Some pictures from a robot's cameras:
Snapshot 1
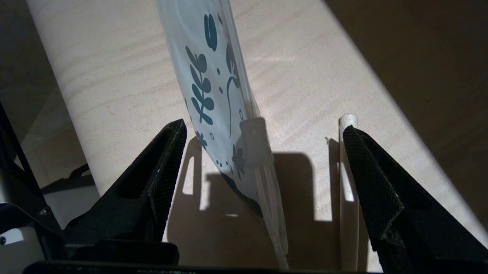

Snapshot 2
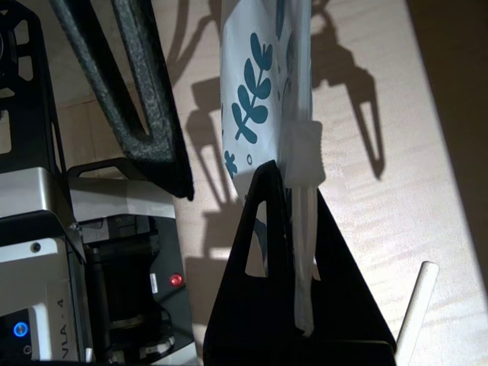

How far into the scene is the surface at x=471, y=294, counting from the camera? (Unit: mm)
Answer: 234 millimetres.
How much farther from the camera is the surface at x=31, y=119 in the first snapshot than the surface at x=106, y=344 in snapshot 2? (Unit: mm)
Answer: 542 millimetres.
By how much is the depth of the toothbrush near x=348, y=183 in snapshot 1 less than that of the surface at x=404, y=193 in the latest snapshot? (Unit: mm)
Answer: 99 millimetres.
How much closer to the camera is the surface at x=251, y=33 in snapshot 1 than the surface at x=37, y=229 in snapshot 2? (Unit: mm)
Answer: 240 millimetres.
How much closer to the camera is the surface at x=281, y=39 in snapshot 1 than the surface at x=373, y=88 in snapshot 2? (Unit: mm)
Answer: 91 millimetres.
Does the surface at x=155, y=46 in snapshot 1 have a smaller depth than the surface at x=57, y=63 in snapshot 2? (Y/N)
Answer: Y.
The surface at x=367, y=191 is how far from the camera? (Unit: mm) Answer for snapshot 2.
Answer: 252 millimetres.
